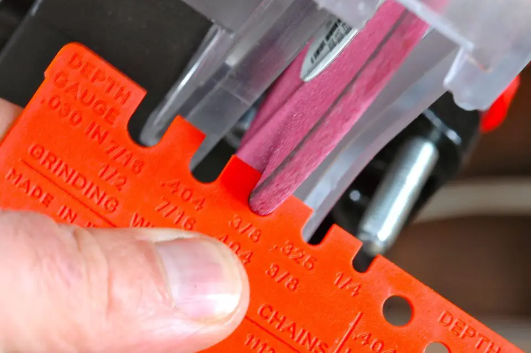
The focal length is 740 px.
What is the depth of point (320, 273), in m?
0.14
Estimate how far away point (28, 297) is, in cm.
11.9
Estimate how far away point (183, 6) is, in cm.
14.4
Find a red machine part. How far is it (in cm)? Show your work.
Location: (499, 108)
Edge pixels: (483, 133), (519, 76)
Span in pixels = sqrt((519 - 483)^2 + (133 - 76)^2) = 67 px
Physical span: about 1.5 cm
Depth = focal length * physical span / span in pixels = 740 * 1.5 / 67 = 16.6 cm
